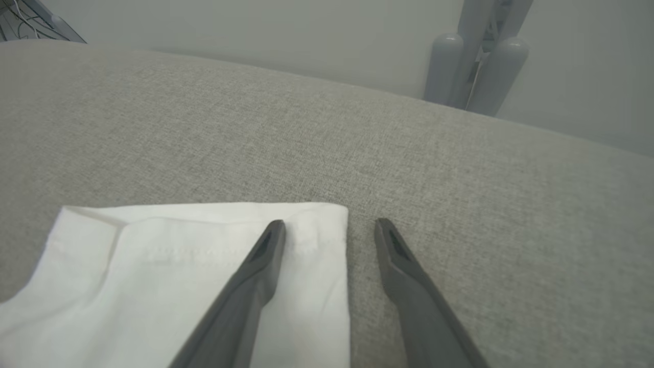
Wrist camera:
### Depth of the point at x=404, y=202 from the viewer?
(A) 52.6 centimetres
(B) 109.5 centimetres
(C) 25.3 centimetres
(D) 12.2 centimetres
D

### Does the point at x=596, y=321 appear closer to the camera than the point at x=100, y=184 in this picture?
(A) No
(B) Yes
B

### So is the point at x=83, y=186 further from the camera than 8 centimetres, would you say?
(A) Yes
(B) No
A

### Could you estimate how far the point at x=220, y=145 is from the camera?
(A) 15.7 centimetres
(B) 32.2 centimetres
A

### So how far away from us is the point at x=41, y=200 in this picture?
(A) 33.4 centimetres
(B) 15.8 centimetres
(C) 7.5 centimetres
B

